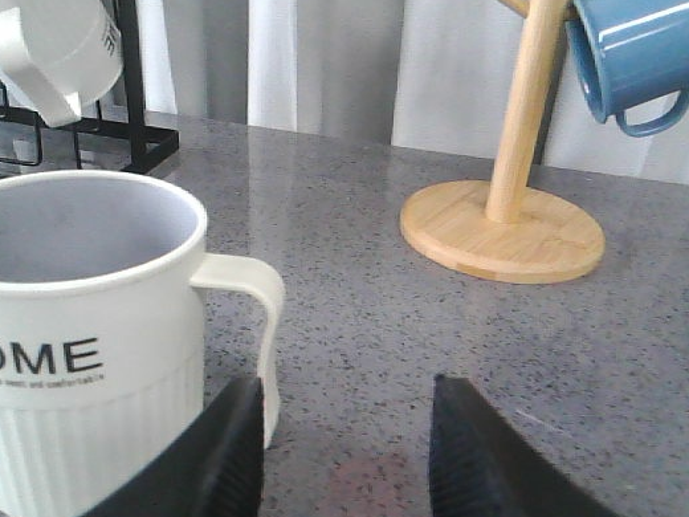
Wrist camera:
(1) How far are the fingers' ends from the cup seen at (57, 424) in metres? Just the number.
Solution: 0.117
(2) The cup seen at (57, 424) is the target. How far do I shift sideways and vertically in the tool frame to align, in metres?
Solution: 0.087 to the left / 0.040 down
